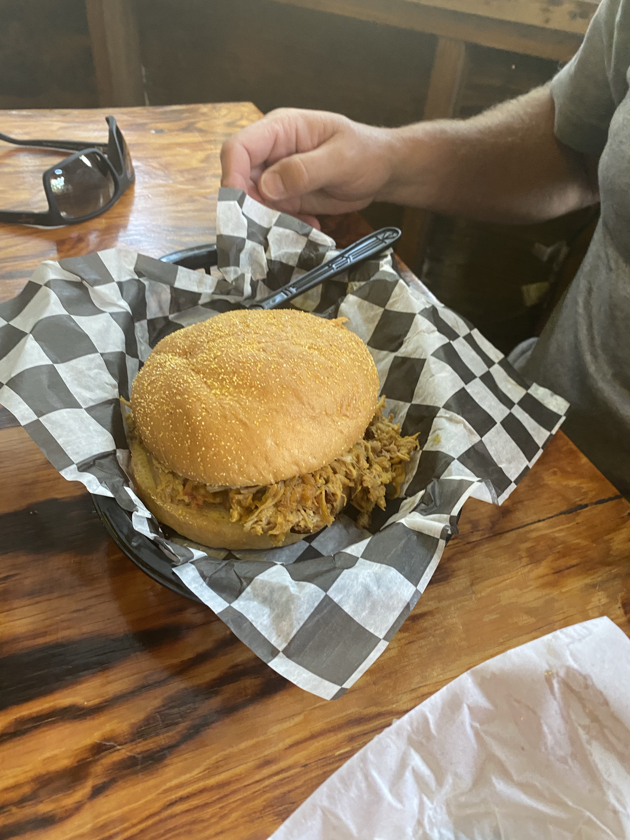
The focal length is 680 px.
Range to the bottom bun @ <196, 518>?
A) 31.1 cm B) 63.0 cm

A) 31.1 cm

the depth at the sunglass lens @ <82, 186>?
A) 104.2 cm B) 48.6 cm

B) 48.6 cm

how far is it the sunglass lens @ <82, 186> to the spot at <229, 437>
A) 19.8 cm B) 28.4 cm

B) 28.4 cm

